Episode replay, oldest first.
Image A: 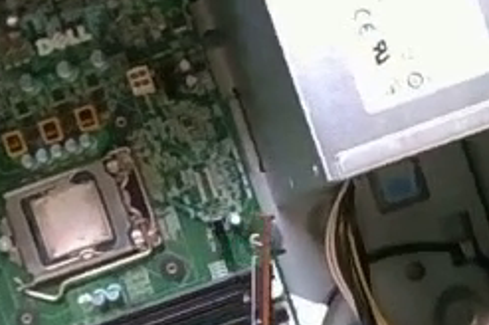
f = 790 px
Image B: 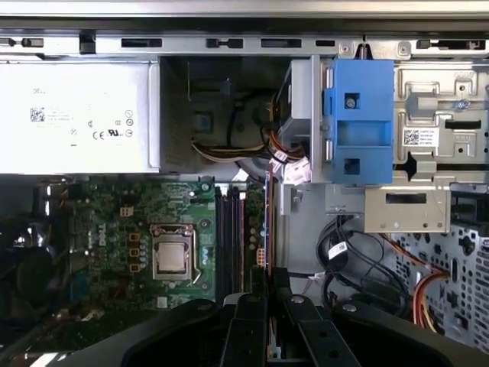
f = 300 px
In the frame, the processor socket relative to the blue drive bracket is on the left.
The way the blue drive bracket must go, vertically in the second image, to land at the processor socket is down.
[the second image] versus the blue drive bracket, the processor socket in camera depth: farther
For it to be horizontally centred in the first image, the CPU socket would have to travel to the right.
